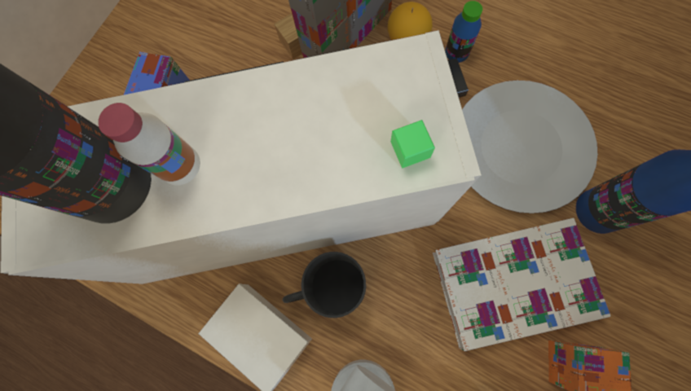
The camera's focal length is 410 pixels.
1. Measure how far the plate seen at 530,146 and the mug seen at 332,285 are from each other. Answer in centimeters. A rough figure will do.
41 cm
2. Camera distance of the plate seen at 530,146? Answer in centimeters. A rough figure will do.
70 cm
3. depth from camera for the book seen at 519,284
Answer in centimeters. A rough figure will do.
62 cm
